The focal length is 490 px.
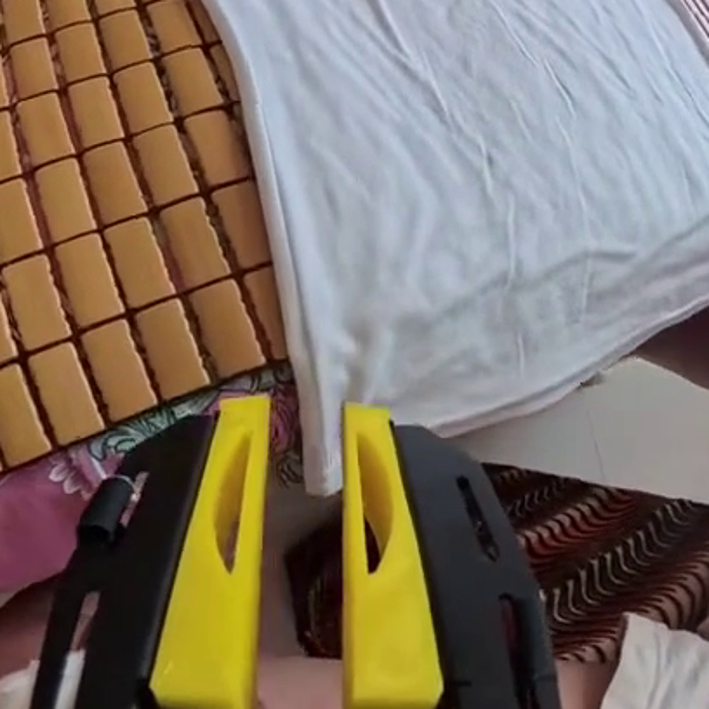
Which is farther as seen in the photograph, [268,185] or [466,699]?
[268,185]

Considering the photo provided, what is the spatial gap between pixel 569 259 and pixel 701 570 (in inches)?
9.59

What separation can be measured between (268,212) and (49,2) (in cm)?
17.3

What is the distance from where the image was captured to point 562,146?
25.4 centimetres

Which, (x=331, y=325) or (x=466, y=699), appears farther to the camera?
(x=331, y=325)

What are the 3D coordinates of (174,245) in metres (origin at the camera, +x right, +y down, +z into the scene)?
(-0.073, -0.046, 0.191)

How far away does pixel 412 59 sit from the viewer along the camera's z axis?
9.24 inches

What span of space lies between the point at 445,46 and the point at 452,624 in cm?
27.8

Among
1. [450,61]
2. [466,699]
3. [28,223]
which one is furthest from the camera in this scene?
[450,61]

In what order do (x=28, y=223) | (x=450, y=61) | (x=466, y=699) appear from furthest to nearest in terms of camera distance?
(x=450, y=61) > (x=28, y=223) > (x=466, y=699)

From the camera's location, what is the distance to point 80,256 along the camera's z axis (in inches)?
7.06

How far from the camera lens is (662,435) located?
0.999 meters

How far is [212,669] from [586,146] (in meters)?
0.306

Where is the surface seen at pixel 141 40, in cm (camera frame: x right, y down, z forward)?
(-9.9, -15.5, 19.8)

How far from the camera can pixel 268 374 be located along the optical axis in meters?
0.199

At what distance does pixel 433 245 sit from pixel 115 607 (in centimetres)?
19.5

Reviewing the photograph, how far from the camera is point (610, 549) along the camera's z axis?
0.351 meters

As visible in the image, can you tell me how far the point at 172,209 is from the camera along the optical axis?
0.193 m

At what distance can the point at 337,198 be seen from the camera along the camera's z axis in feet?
0.685

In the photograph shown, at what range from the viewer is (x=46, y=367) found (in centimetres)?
16.8

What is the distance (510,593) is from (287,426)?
145 mm

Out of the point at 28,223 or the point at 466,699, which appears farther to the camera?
the point at 28,223

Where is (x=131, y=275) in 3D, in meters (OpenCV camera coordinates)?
(-0.090, -0.033, 0.185)
